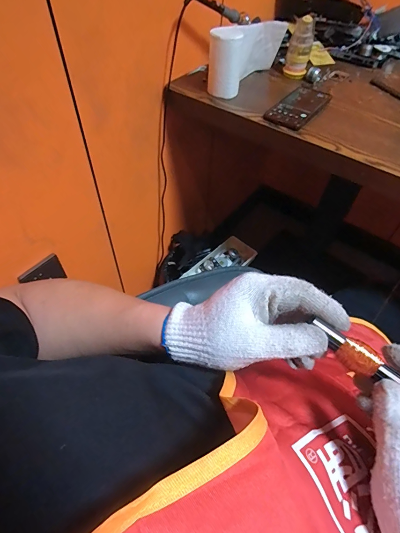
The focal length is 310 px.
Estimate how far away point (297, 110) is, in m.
0.605
